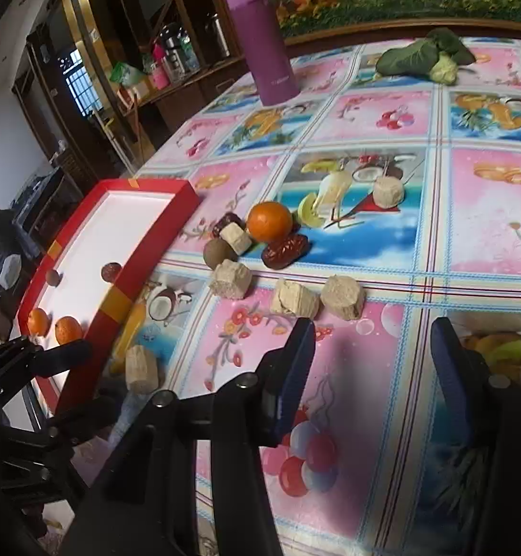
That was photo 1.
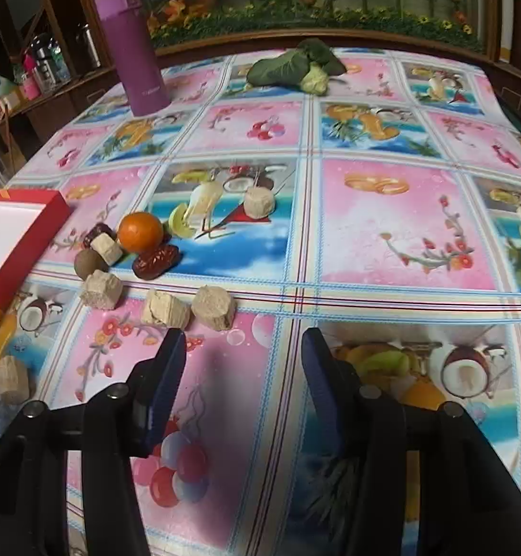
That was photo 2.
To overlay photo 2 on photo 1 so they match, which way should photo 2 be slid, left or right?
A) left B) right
B
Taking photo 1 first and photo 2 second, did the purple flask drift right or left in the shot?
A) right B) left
B
